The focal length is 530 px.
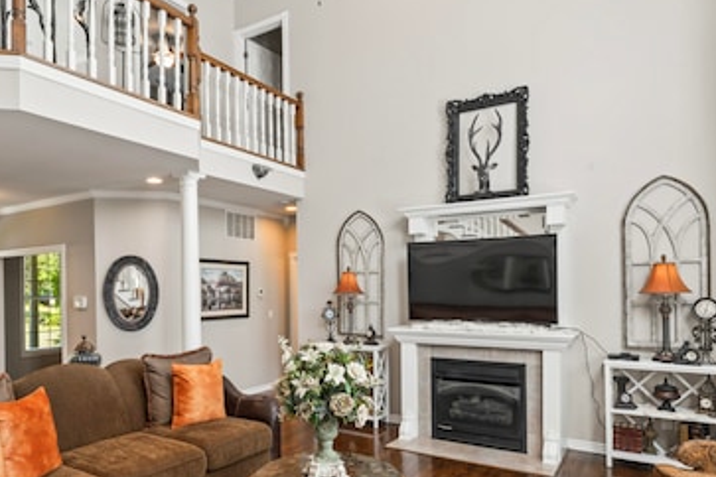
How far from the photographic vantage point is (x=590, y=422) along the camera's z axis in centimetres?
454

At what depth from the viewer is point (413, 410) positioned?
4879mm

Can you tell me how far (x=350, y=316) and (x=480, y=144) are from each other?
2205 mm

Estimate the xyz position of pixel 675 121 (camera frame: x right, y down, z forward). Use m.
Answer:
(2.44, -0.87, 4.51)

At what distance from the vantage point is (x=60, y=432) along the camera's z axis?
2900 mm

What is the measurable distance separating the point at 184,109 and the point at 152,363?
2.22 meters

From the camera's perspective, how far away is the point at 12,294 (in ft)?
22.4

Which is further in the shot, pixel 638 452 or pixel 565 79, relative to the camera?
pixel 565 79

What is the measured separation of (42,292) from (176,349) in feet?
7.46

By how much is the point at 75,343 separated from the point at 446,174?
4.51 meters

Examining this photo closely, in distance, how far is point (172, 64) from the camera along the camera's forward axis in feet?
16.4

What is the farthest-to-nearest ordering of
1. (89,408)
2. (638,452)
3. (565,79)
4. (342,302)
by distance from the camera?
(342,302)
(565,79)
(638,452)
(89,408)

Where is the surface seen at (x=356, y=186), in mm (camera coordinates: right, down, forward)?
(-59, -537, 5916)

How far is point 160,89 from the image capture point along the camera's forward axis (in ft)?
14.1

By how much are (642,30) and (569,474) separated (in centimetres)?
358

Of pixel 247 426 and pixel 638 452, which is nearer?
pixel 247 426

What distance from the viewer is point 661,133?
4.56 meters

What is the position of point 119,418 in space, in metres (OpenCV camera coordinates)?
(-1.61, 1.22, 3.29)

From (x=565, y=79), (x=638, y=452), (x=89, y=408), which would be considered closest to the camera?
(x=89, y=408)

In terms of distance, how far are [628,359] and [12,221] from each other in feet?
23.2

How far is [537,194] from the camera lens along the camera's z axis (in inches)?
194

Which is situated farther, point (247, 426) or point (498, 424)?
point (498, 424)

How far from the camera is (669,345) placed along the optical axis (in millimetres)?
4219
